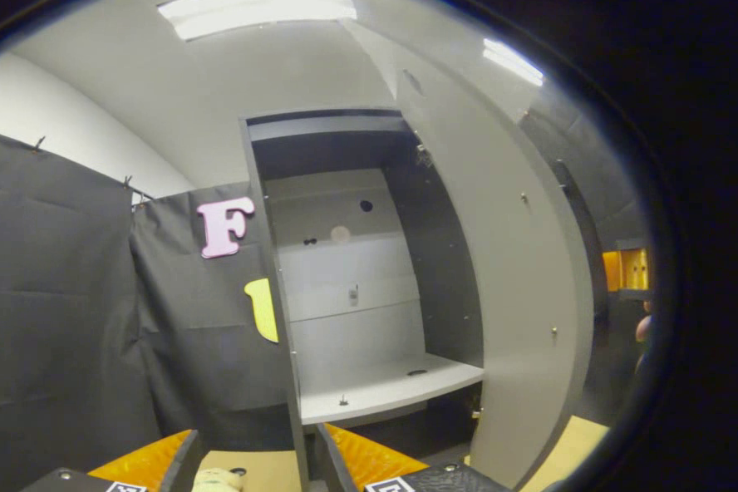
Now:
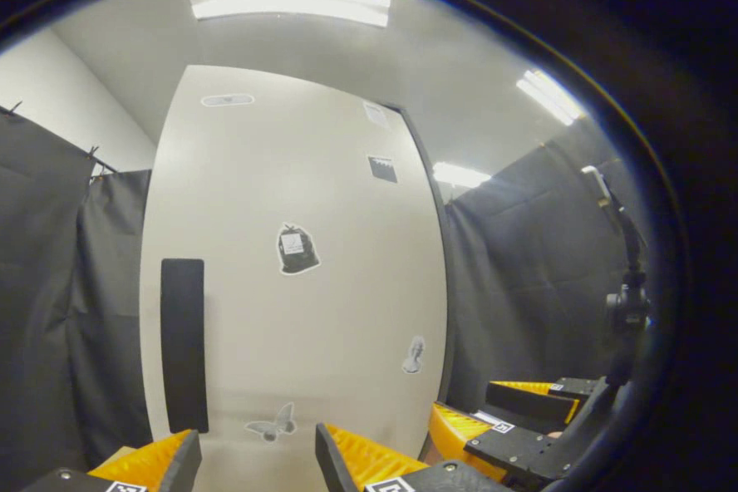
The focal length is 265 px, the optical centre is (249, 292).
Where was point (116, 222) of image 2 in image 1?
[169, 244]
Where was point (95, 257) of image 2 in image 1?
[156, 279]
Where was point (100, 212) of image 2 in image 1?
[150, 237]
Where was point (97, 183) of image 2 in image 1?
[140, 210]
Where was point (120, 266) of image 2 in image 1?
[183, 284]
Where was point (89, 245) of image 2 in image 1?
[147, 269]
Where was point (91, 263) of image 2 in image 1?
[152, 285]
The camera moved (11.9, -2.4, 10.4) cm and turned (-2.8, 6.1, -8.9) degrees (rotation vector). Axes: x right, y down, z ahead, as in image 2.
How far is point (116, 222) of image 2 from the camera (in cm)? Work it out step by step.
Match in image 1: (169, 244)
Lens distortion: too large to triangulate
Depth by eye: about 94.5 cm
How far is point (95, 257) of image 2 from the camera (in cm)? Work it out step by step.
Match in image 1: (156, 279)
Lens distortion: too large to triangulate
Depth by eye: about 90.6 cm
